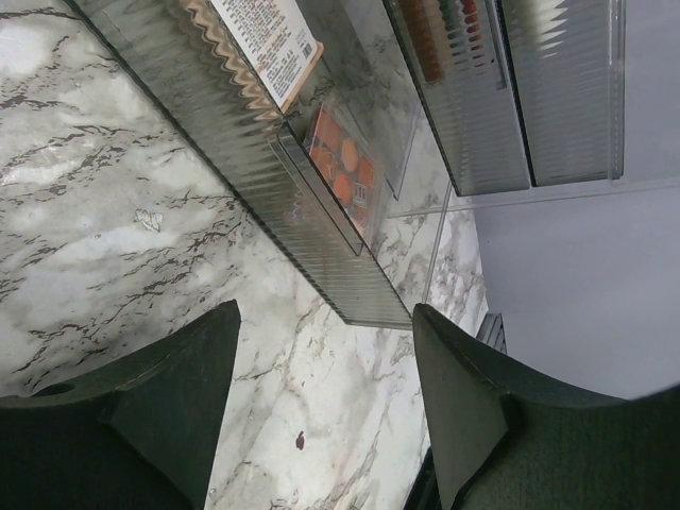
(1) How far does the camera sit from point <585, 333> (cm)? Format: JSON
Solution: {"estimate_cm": 61.3}
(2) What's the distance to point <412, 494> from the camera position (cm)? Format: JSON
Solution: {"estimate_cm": 34.9}
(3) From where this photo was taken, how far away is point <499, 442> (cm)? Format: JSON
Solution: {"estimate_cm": 6.7}
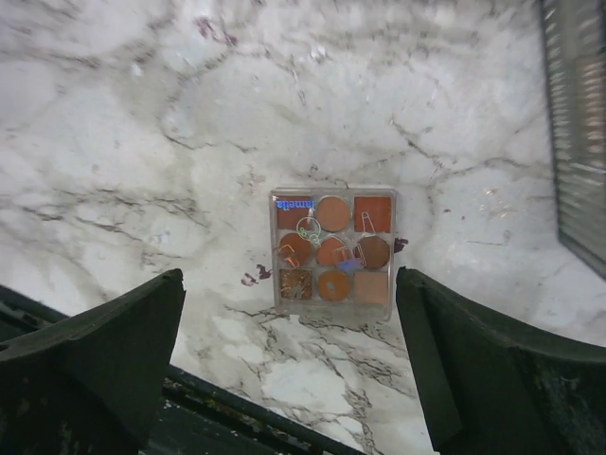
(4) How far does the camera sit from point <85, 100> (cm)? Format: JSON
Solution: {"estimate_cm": 21.3}
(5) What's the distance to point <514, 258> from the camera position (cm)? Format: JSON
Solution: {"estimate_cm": 18.8}
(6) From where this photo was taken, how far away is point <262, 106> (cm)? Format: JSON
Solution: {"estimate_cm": 19.4}
